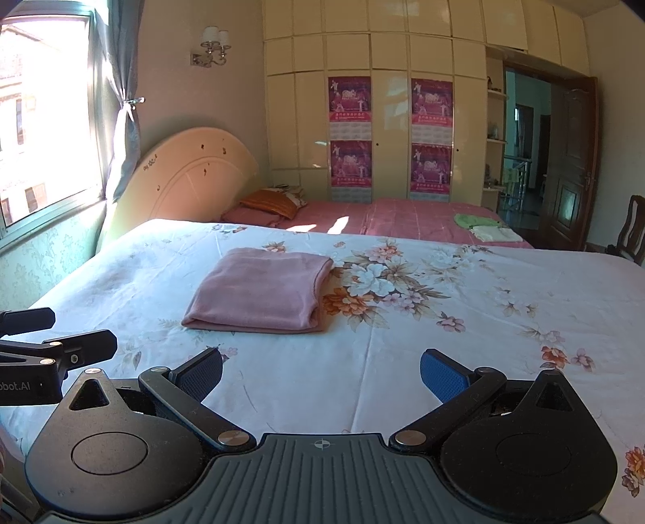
The spot at pixel (68, 304) lies at roughly 52.7 centimeters from the camera.
From where the picture was taken, the spot at pixel (566, 339) is about 40.1 centimeters away.
Along the camera's viewing axis, the spot at pixel (433, 292) is 56.8 centimeters out.
The spot at pixel (227, 244) has a depth from the camera of 83.1 centimeters.
